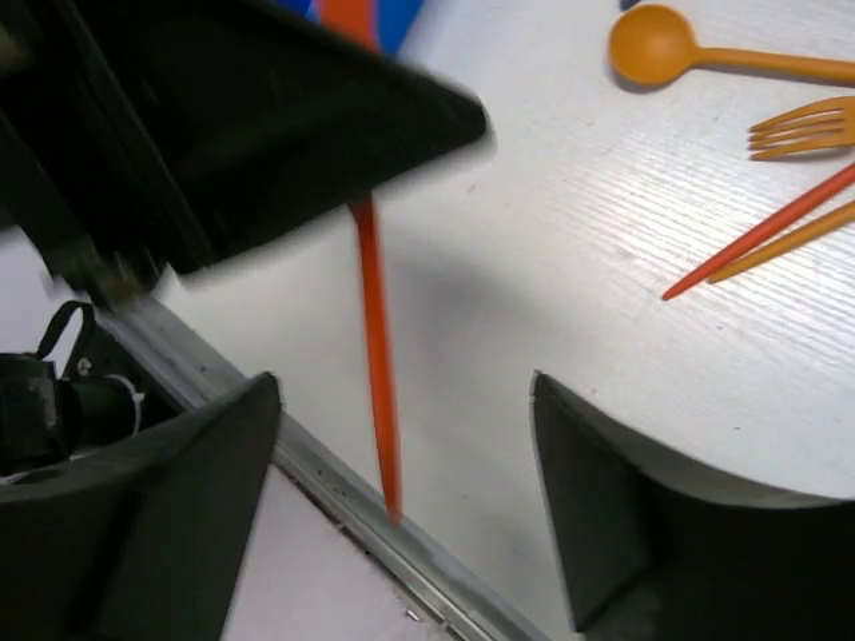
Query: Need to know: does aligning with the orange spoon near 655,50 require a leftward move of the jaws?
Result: no
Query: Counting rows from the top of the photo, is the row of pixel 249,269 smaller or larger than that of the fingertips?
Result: smaller
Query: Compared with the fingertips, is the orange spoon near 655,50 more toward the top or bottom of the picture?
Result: top
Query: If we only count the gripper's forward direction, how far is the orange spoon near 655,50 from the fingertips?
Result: 21.3 cm
